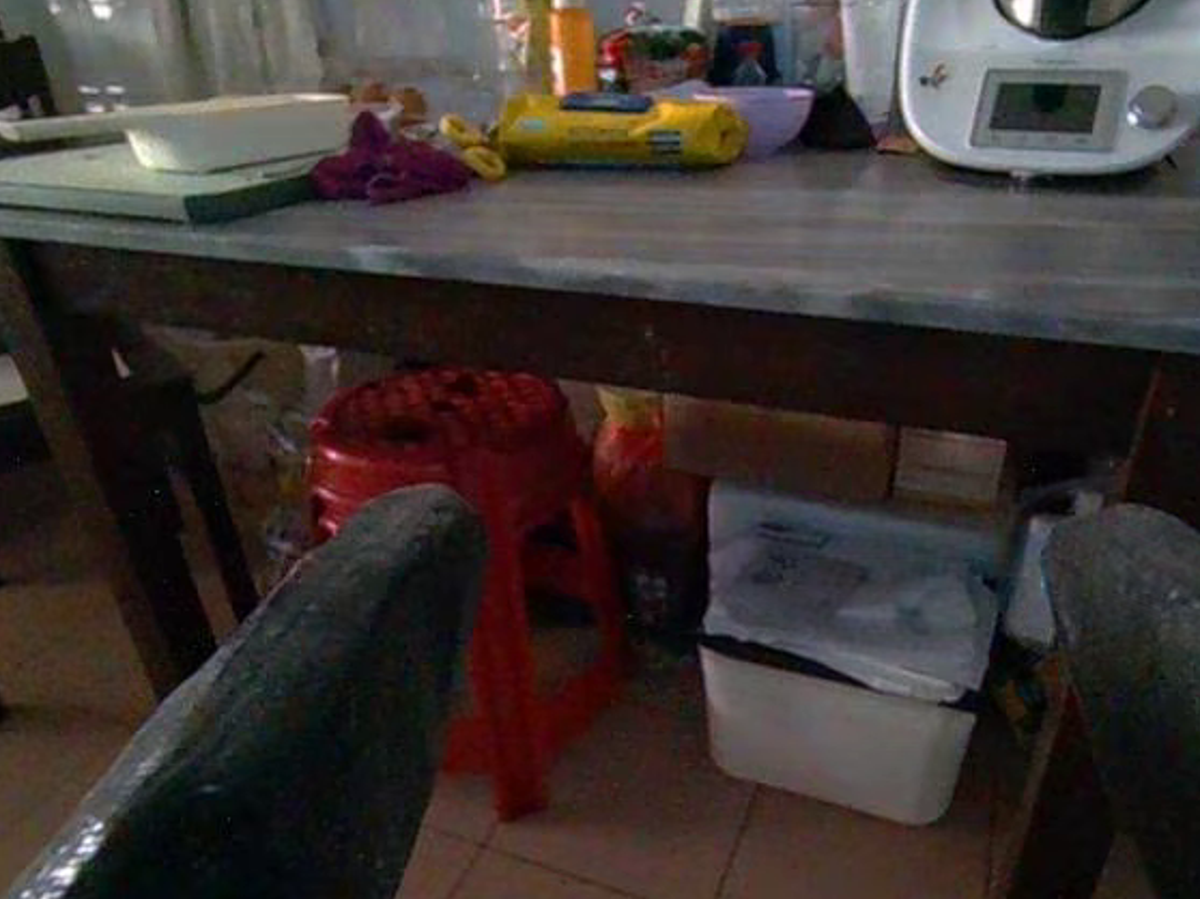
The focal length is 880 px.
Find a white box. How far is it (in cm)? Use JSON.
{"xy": [863, 749], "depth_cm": 97.9}
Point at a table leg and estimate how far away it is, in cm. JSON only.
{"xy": [65, 370], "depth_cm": 86.7}
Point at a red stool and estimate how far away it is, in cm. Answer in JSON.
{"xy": [491, 435], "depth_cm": 91.8}
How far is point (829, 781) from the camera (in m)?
1.035
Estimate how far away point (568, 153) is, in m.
0.882
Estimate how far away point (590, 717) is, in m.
1.107
